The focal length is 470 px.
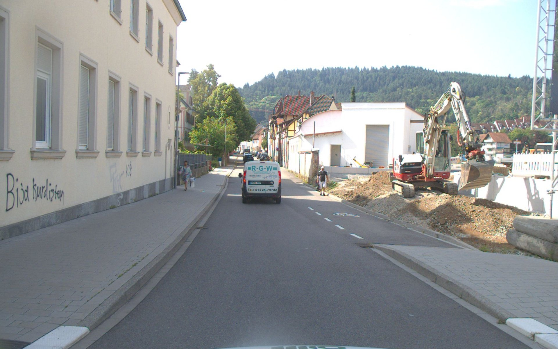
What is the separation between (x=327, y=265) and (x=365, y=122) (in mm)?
38452

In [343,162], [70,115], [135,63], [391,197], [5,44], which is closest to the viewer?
[5,44]

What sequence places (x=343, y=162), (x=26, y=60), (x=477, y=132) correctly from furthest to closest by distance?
1. (x=343, y=162)
2. (x=477, y=132)
3. (x=26, y=60)

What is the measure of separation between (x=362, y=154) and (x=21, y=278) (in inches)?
1616

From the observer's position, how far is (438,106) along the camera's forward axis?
56.6 ft

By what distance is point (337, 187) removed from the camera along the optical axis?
3196 centimetres

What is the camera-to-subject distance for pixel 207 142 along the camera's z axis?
67.9m

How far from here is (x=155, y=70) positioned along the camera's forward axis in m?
20.6

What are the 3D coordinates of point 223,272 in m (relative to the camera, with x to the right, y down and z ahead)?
(-0.90, 1.45, 7.06)

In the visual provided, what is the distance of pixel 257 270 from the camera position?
24.0ft

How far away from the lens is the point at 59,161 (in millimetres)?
10548

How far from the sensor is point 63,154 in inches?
417

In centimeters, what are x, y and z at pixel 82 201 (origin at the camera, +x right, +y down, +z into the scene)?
(-517, 72, 1205)

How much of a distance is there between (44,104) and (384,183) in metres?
18.2

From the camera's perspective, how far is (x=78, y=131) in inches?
458

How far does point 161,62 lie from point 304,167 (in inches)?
858

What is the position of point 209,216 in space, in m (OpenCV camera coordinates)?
(-2.43, 1.41, 15.50)

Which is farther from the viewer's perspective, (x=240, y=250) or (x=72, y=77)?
(x=72, y=77)

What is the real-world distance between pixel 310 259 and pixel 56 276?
4.04m

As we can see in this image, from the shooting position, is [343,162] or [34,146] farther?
[343,162]

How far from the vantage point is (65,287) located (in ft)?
18.3

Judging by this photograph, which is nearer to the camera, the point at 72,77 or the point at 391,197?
the point at 72,77

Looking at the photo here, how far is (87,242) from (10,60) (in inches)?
131
